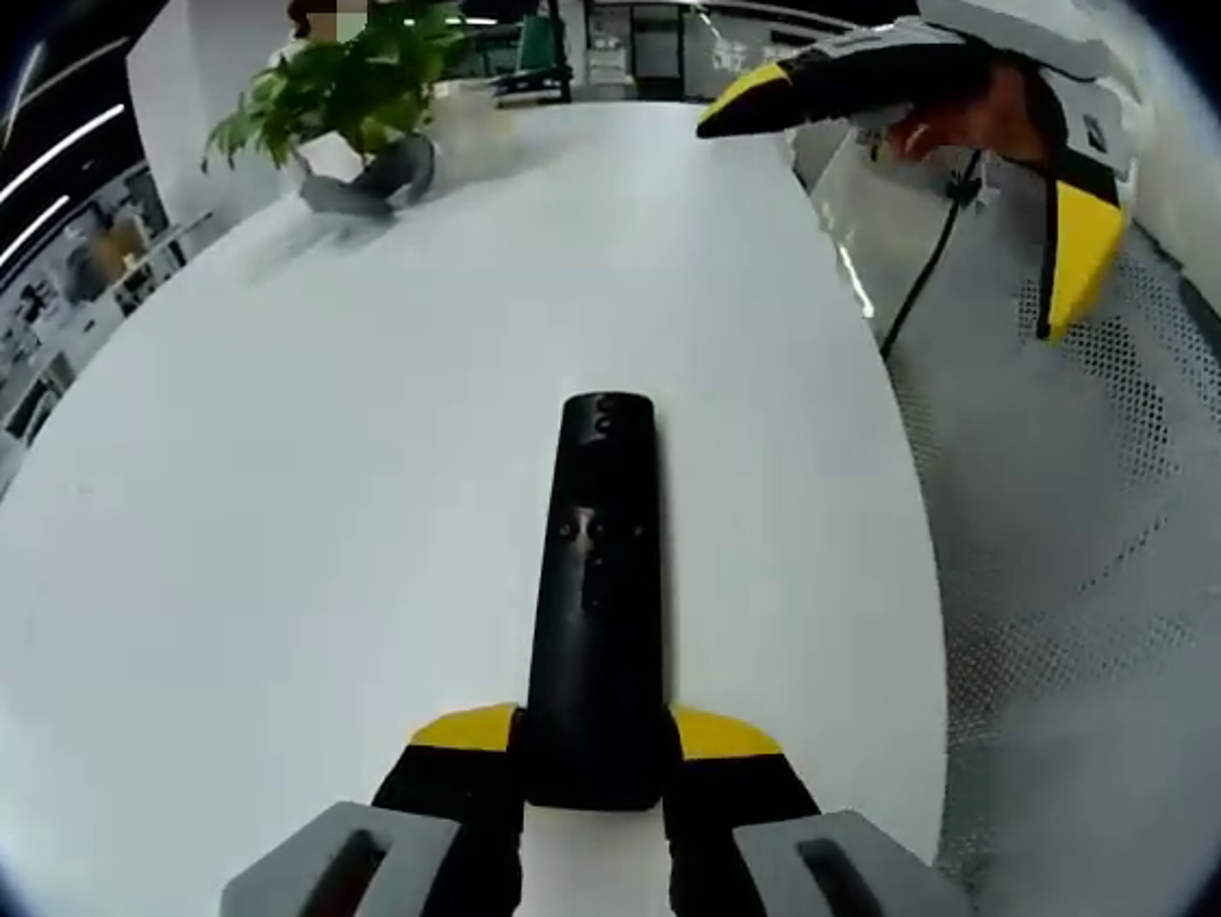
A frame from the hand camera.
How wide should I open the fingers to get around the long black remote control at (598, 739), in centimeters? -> roughly 3.6 cm
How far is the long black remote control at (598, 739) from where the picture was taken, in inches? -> roughly 3.9 in
